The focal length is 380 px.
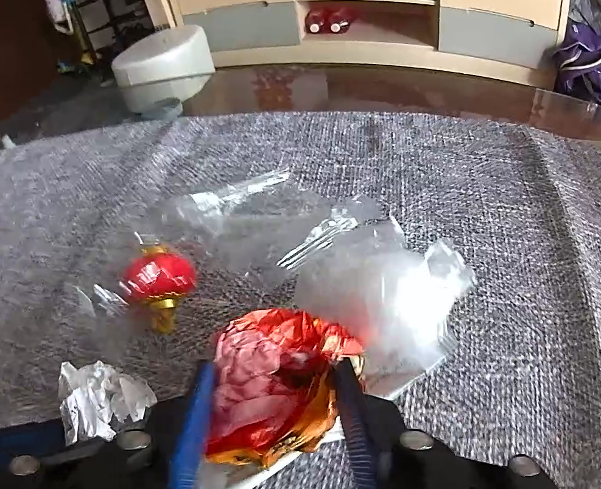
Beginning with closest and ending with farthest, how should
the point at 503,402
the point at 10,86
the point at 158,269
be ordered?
the point at 503,402 < the point at 158,269 < the point at 10,86

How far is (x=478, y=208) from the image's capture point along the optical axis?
0.218 meters

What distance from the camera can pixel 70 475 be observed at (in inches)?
2.32

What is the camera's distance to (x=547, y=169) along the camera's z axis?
23.1 cm

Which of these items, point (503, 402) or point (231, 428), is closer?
point (231, 428)

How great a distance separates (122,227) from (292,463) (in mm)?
188

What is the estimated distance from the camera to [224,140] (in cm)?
29.1

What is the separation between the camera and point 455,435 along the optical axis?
0.439 ft

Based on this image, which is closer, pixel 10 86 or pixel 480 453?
pixel 480 453

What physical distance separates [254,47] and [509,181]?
1342mm

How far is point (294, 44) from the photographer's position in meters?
1.292

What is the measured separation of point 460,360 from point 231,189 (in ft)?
0.579

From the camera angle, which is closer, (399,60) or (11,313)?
(11,313)

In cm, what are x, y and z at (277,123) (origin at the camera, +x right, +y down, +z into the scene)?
(-1.7, -9.9, 29.6)

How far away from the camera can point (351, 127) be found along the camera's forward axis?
0.285 m

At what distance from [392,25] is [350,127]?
1.374 metres

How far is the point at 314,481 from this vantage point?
0.128m

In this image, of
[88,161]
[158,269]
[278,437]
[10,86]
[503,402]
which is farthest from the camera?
[10,86]

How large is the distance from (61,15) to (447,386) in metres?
2.326

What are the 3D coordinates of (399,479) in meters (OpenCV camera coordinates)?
(0.022, 0.048, 0.065)

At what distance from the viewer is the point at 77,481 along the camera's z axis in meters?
0.057

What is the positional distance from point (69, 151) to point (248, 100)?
0.194 metres

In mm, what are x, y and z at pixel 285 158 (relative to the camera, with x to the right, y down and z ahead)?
(-10, -63, 267)
